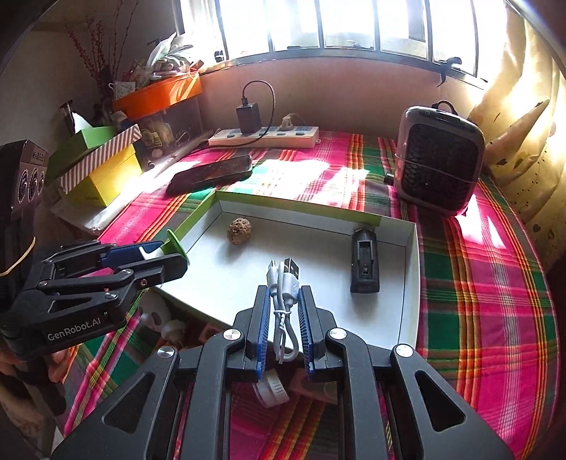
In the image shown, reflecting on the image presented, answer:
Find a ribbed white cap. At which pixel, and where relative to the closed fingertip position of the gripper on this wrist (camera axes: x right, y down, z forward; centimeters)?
(270, 389), offset (-0.8, 6.1, -1.3)

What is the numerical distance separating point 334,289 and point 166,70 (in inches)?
23.55

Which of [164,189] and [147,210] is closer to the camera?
[147,210]

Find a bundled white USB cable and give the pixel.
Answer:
(283, 283)

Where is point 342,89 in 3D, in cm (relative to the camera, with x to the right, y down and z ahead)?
(15.3, -36.9, 43.6)

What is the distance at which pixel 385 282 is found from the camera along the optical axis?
0.185 m

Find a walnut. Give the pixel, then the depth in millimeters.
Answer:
(238,230), 229 millimeters

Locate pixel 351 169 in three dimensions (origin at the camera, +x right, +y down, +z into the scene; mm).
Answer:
(118, -114, 339)

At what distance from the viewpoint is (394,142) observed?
423mm

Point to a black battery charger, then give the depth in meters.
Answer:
(364,264), 0.181 meters

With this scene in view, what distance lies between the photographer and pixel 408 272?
177mm

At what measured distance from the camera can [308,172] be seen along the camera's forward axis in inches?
13.24

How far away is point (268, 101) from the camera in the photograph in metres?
0.519

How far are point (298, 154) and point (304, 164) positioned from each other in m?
0.046

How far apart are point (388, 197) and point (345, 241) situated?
10.8 cm

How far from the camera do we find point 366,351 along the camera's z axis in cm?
6.7

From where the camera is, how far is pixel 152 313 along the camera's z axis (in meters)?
0.167

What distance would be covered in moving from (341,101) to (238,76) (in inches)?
11.90

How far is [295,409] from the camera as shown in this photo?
12.3 cm

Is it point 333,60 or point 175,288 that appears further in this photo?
point 333,60

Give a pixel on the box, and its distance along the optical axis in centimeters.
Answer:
(226, 276), 21.4 centimeters

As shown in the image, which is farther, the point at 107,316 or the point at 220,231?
the point at 220,231
